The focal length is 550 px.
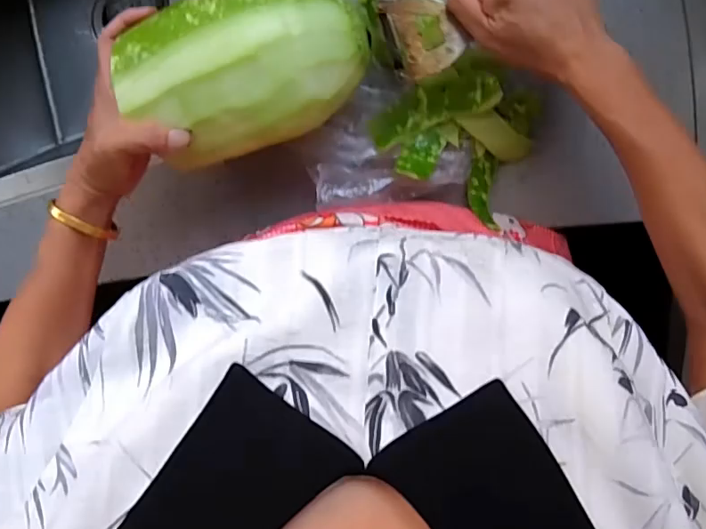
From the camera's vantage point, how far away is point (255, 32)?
299mm

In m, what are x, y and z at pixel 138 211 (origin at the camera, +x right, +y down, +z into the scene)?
(-0.194, -0.051, 0.474)

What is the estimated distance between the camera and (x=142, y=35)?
1.033 feet

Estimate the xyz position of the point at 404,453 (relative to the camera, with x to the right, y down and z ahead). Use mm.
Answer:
(17, 61, 171)

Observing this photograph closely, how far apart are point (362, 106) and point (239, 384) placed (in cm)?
28.7

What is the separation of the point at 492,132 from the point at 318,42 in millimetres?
154

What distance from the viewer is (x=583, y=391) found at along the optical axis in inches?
7.31

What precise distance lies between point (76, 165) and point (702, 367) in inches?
17.14

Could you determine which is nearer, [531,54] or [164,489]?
[164,489]

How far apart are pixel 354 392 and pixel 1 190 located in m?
0.482

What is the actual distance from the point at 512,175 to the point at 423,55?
132 mm

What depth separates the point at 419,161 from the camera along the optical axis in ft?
1.315

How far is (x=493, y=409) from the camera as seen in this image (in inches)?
7.37

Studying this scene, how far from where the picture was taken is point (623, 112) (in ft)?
0.965

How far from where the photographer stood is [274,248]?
0.769ft

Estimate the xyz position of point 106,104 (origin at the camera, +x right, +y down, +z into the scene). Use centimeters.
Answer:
(-16.0, -11.0, 32.9)

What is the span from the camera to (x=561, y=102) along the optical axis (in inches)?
15.38

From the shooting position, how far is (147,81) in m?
0.315

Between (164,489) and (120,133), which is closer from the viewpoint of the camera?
(164,489)

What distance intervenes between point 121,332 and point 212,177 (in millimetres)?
257
